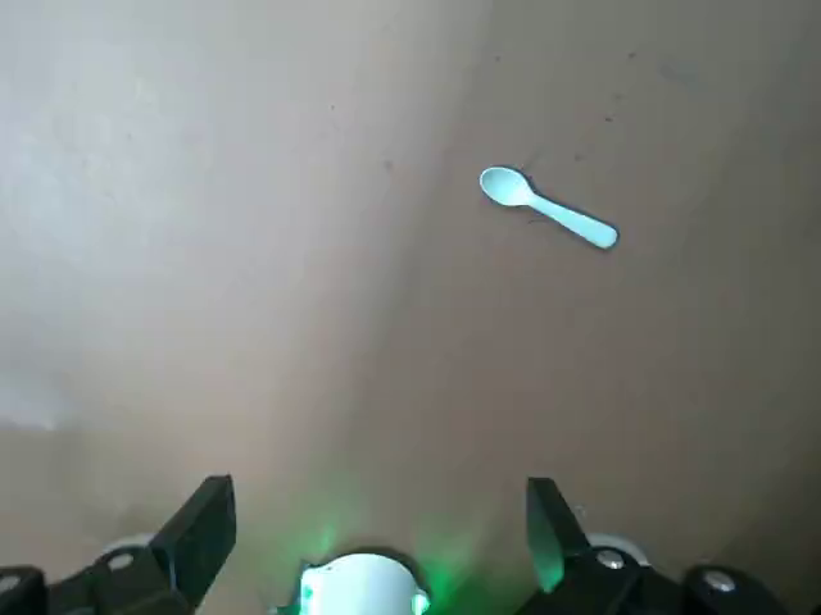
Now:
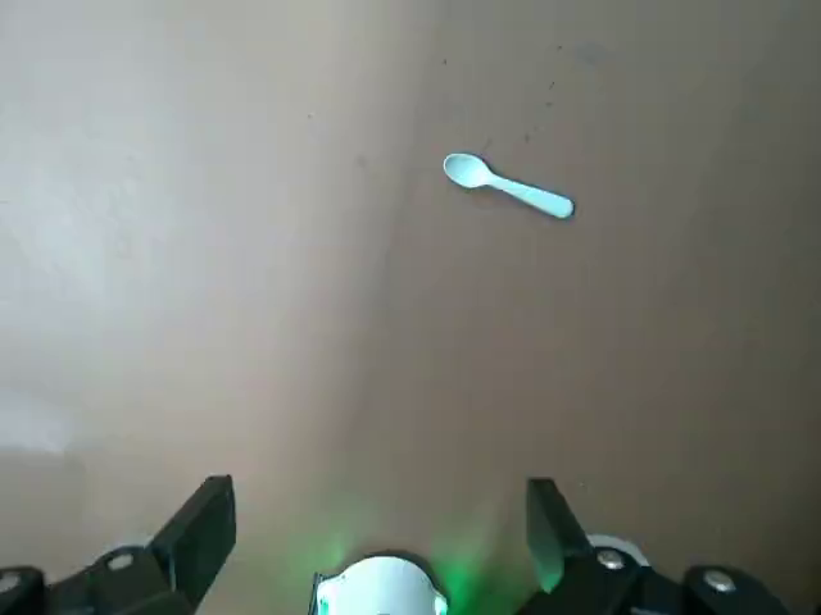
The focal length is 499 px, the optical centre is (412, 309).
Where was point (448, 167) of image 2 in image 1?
[485, 181]
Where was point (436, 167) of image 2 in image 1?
[472, 179]
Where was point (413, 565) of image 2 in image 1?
[399, 564]
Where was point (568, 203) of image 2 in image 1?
[612, 232]
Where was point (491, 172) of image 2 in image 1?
[533, 191]
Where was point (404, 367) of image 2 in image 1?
[412, 382]
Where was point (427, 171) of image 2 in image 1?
[461, 182]
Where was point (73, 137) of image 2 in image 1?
[63, 108]
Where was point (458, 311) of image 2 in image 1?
[476, 333]
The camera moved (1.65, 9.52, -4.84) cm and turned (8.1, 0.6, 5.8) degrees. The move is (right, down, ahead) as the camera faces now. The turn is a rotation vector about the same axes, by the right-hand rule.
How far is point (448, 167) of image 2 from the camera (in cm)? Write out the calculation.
In image 1: (485, 181)
Lens distortion: small
Without the rotation = (485, 181) rotated by (-8.1, -0.6, -5.8) degrees = (468, 248)
Disparity in y = 248 - 167 = 81 px
Pixels from centre = 248 - 309 = -61 px
Depth = (focal length * move down - pixels from centre * move ahead) / disparity = (499 * 9.52 - (-61) * (-4.84)) / 81 = (4750.48 - 295.24) / 81 = 4455.24 / 81 = 55.0 cm
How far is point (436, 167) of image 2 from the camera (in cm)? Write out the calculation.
In image 1: (472, 179)
Lens distortion: small
Without the rotation = (472, 179) rotated by (-8.1, -0.6, -5.8) degrees = (456, 247)
Disparity in y = 247 - 167 = 80 px
Pixels from centre = 247 - 309 = -62 px
Depth = (focal length * move down - pixels from centre * move ahead) / disparity = (499 * 9.52 - (-62) * (-4.84)) / 80 = (4750.48 - 300.08) / 80 = 4450.4 / 80 = 55.6 cm
